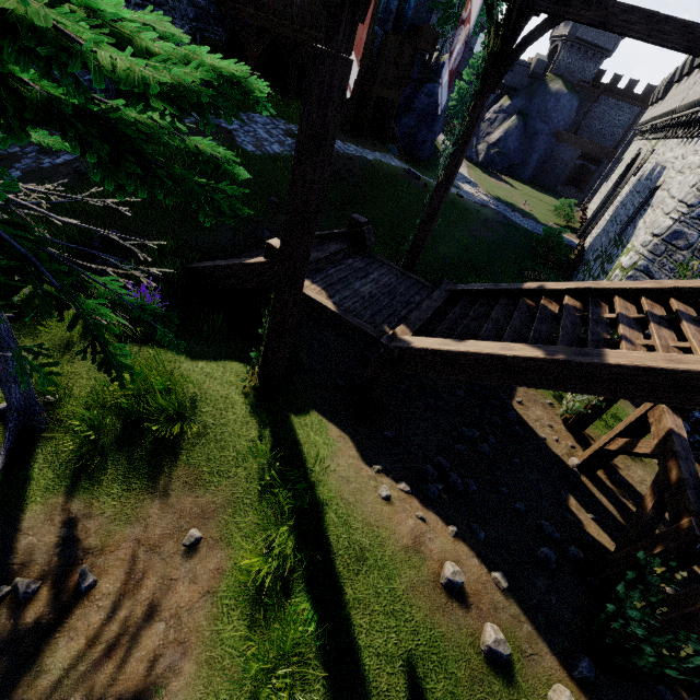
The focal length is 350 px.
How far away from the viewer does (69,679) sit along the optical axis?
3.39 m

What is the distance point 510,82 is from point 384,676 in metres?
58.0

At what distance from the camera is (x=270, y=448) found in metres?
5.15

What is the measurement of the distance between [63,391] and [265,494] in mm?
3634

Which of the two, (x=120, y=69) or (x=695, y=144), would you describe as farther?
(x=695, y=144)

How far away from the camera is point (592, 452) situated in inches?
323

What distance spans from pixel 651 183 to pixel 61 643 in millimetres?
22963

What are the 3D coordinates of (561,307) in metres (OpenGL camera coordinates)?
(4.24, 0.84, -7.01)

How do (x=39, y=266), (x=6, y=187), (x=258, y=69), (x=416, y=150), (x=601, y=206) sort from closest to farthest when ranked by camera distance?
(x=39, y=266)
(x=6, y=187)
(x=258, y=69)
(x=601, y=206)
(x=416, y=150)

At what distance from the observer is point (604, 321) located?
19.1 ft

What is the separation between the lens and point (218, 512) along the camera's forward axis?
4.51 metres

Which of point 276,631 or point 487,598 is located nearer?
point 276,631

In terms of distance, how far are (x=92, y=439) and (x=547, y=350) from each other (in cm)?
654

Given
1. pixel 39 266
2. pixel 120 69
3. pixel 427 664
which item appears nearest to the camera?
pixel 120 69

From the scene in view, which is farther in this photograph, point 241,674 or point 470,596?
point 470,596

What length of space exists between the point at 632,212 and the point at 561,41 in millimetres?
43071

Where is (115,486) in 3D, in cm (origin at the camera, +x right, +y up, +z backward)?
(-317, -184, -473)

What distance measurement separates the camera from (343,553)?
4309 millimetres

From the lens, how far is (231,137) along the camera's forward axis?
1175 cm

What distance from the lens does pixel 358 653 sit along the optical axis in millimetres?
3688

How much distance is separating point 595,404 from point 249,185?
447 inches

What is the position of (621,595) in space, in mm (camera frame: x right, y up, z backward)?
(3234, -2921, -4164)

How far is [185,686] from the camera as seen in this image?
341 centimetres
